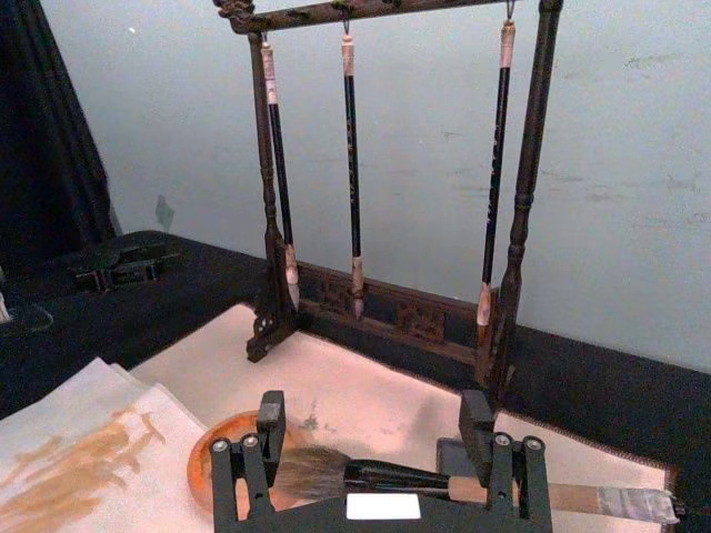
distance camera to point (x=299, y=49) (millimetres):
557
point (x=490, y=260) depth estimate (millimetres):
333
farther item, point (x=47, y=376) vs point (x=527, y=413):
point (x=47, y=376)
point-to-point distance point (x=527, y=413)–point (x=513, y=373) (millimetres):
56
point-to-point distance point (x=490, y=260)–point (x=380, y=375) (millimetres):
188
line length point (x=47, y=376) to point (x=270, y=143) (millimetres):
363
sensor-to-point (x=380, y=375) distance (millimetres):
457
